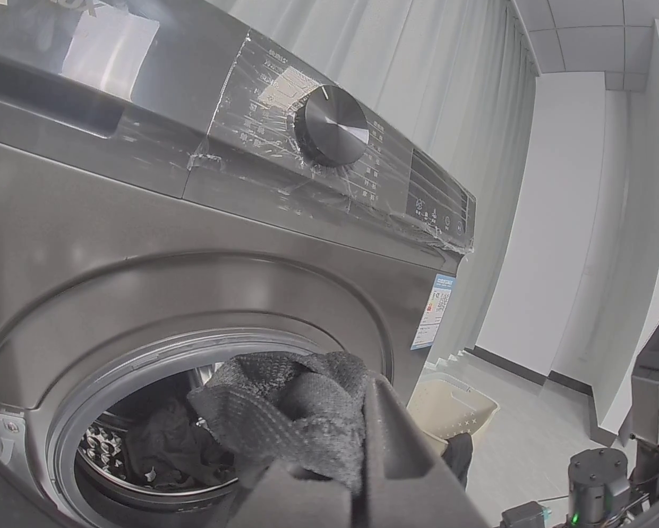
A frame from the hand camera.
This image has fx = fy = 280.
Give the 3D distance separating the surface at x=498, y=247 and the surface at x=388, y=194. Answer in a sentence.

The vector from the surface at x=498, y=247 to the surface at x=388, y=194 has a length of 220.5 cm.

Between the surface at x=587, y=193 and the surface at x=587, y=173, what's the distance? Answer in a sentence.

The surface at x=587, y=193 and the surface at x=587, y=173 are 19.1 cm apart.

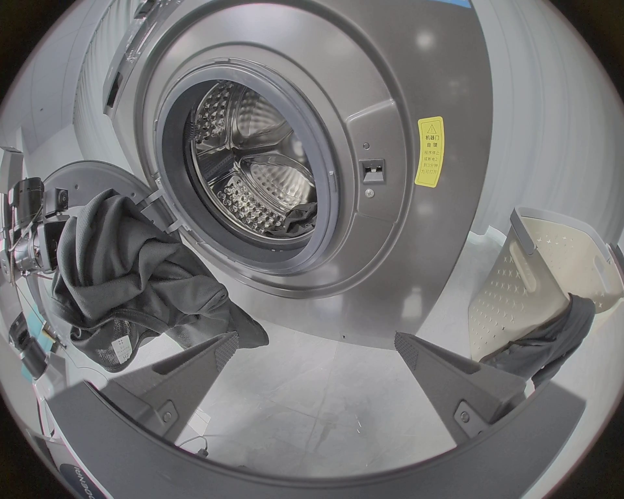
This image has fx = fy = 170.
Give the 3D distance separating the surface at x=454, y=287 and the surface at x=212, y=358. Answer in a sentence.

The vector from the surface at x=454, y=287 to the surface at x=212, y=358 has a length of 69.2 cm.

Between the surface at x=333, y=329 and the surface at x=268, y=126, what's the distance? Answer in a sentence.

The surface at x=333, y=329 and the surface at x=268, y=126 are 57.2 cm apart.

